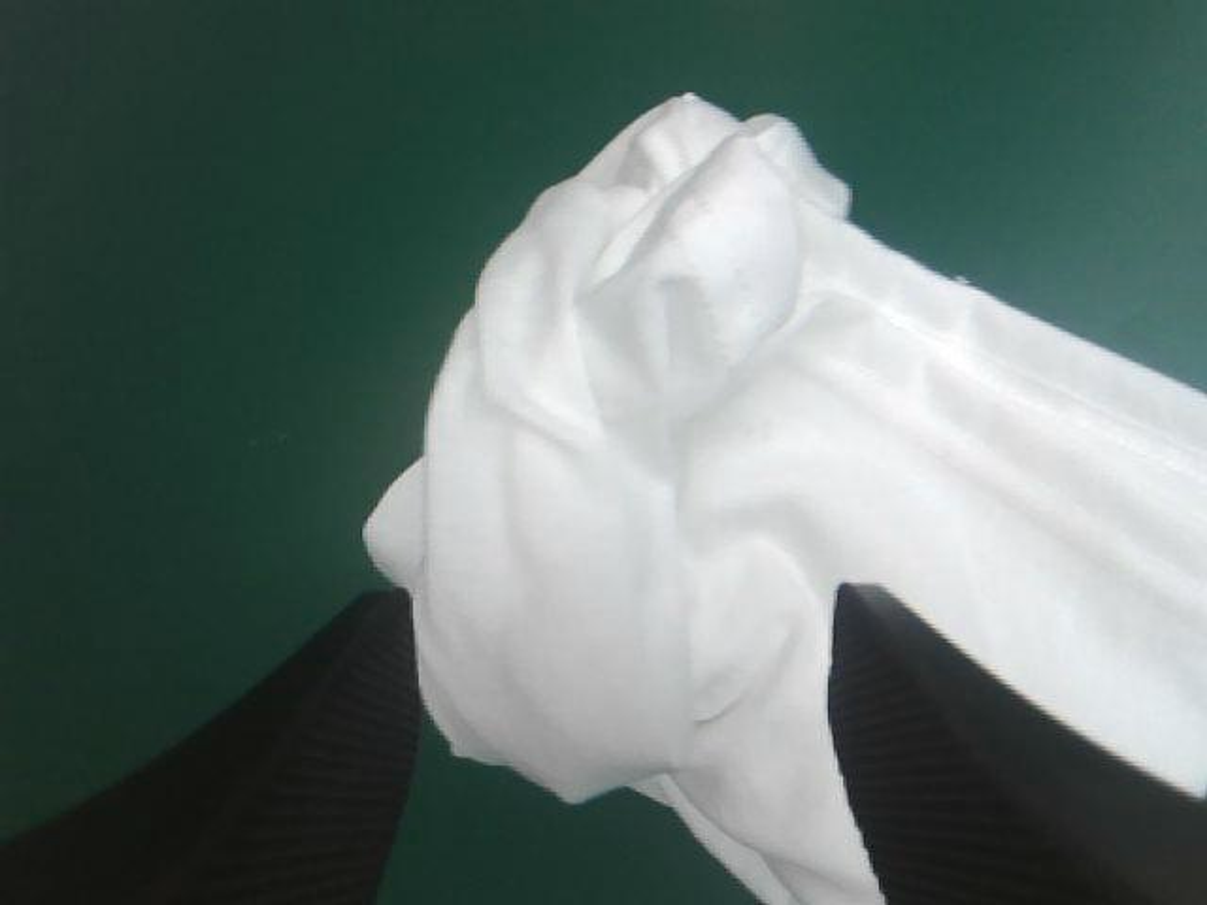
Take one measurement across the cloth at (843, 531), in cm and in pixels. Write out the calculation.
Actual size: about 15.2 cm
Edges: (698, 833), (963, 283)
Size in pixels = sqrt((963 - 698)^2 + (833 - 283)^2) = 611 px
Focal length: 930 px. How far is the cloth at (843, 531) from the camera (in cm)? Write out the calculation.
Distance = focal length * actual size / size in pixels = 930 * 15.2 / 611 = 23.1 cm
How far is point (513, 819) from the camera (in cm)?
26.3
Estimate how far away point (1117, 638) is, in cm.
20.5
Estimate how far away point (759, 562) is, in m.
0.219
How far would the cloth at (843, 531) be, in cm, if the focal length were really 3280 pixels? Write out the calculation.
Distance = focal length * actual size / size in pixels = 3280 * 15.2 / 611 = 81.6 cm
